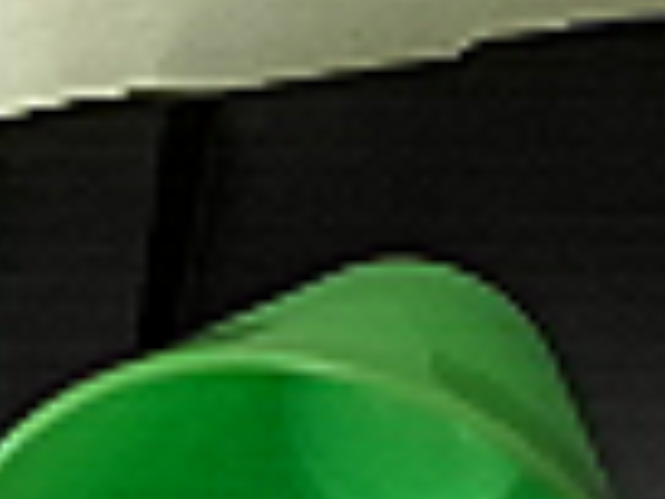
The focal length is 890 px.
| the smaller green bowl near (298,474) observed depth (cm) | 18.1 |
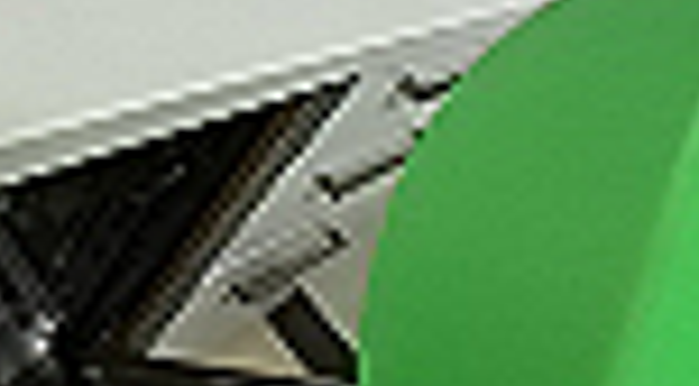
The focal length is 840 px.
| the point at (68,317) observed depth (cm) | 111.4 |
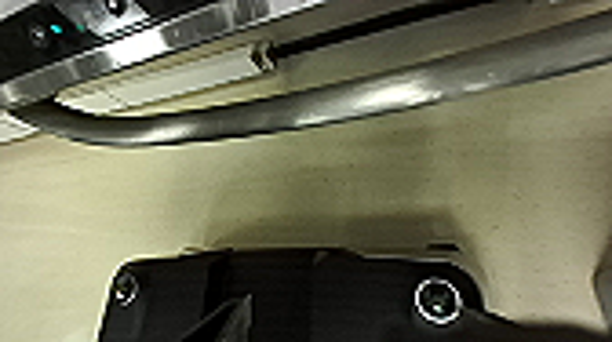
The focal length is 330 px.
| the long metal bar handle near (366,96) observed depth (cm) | 19.1 |
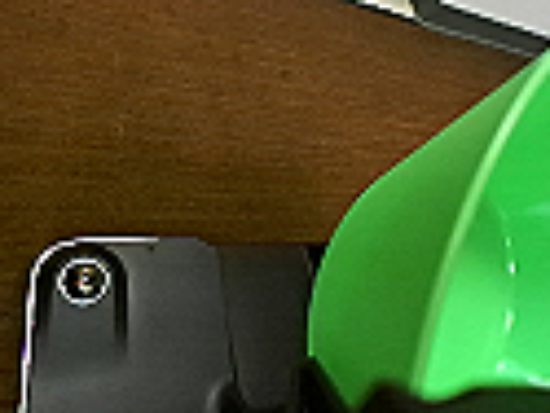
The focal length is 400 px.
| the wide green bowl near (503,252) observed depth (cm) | 18.2 |
